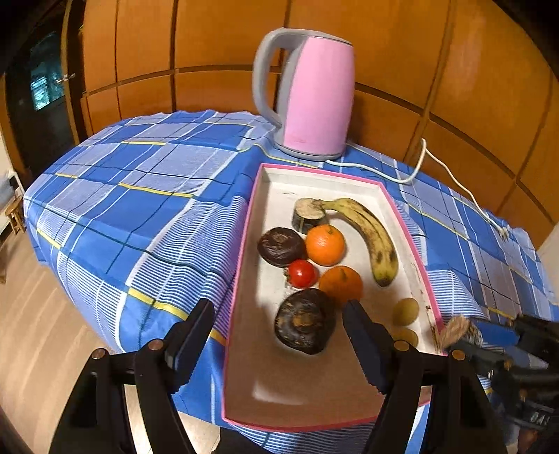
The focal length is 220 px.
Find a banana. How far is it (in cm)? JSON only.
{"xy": [383, 257], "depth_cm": 19.3}
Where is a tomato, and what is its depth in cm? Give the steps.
Location: (301, 273)
Endpoints: (295, 287), (308, 261)
Apparent span = √((308 − 295)² + (287 − 261)²) = 29 px
True span ≈ 2.5 cm
Depth = focal length × true span ÷ apparent span = 220 × 2.5 ÷ 29 = 19.0 cm
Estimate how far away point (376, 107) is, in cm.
40.4
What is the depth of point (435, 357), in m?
0.061
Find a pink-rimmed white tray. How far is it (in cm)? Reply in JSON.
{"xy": [278, 388], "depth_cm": 13.3}
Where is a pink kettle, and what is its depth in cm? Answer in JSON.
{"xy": [315, 95], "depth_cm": 28.0}
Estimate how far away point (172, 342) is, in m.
0.073
